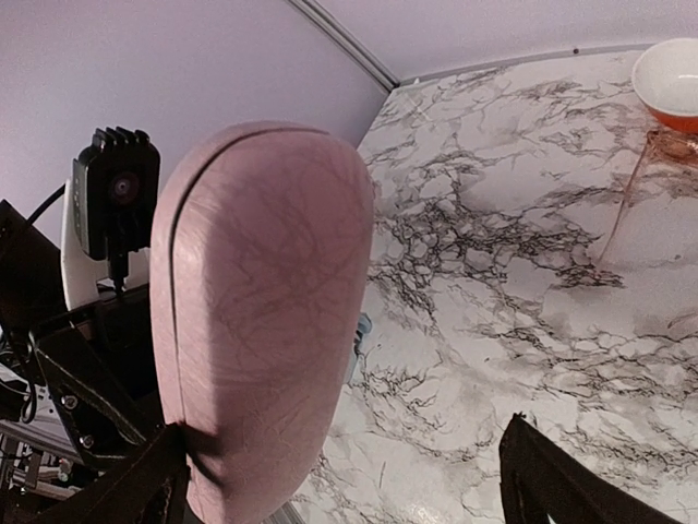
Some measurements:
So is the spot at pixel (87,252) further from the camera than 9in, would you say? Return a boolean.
False
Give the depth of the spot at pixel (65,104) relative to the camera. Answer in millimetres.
482mm.
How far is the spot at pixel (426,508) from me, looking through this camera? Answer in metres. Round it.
Close to 0.29m.
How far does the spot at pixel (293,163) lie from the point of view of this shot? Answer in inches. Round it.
The spot at pixel (293,163) sits about 3in away.
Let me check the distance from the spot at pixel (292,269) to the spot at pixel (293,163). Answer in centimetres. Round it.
Roughly 2cm.
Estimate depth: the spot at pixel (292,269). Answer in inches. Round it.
Roughly 3in.
